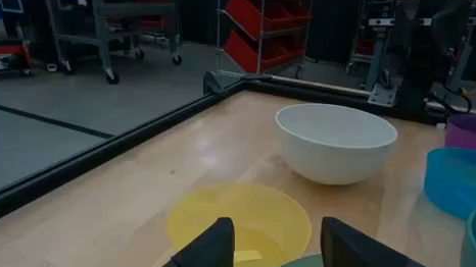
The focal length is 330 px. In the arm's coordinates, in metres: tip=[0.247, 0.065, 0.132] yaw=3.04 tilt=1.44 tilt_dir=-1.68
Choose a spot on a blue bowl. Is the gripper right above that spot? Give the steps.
Blue bowl: pixel (474, 179)
Where the gripper would land: below the picture
Gap right in the picture ≈ 0.301 m
Gap up in the picture ≈ 0.304 m
Picture right, in the arm's axes = (cos(yaw), sin(yaw)) = (cos(3.04), sin(3.04)) = (-0.995, 0.101)
Picture up, in the arm's axes = (-sin(yaw), cos(yaw)) = (-0.101, -0.995)
Move = gap right × picture right + gap up × picture up = 0.301 × (-0.995, 0.101) + 0.304 × (-0.101, -0.995) = (-0.330, -0.272) m
Goal = tip + move = (0.247, 0.065) + (-0.330, -0.272) = (-0.083, -0.207) m
Length of the move = √((-0.330)² + (-0.272)²) = 0.428 m
Lined up (within 0.02 m)? 0.428 ≥ 0.02, so no
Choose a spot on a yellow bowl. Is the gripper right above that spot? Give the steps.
Yellow bowl: pixel (267, 214)
Where the gripper would land: below the picture
Gap right in the picture ≈ 0.015 m
Gap up in the picture ≈ 0.186 m
Picture right, in the arm's axes = (cos(yaw), sin(yaw)) = (cos(3.04), sin(3.04)) = (-0.995, 0.101)
Picture up, in the arm's axes = (-sin(yaw), cos(yaw)) = (-0.101, -0.995)
Move = gap right × picture right + gap up × picture up = 0.015 × (-0.995, 0.101) + 0.186 × (-0.101, -0.995) = (-0.034, -0.184) m
Goal = tip + move = (0.247, 0.065) + (-0.034, -0.184) = (0.213, -0.119) m
Length of the move = √((-0.034)² + (-0.184)²) = 0.187 m
Lined up (within 0.02 m)? 0.187 ≥ 0.02, so no
